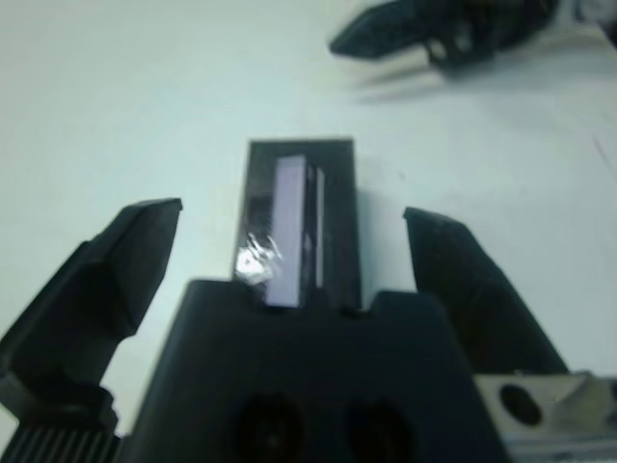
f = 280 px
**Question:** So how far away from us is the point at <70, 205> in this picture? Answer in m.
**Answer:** 0.208 m

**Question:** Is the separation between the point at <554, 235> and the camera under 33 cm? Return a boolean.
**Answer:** true

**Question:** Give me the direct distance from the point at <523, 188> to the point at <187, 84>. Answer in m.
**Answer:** 0.274 m

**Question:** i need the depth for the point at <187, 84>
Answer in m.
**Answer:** 0.258 m

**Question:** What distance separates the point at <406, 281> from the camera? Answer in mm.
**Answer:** 154 mm

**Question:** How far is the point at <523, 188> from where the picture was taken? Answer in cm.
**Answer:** 16.8 cm

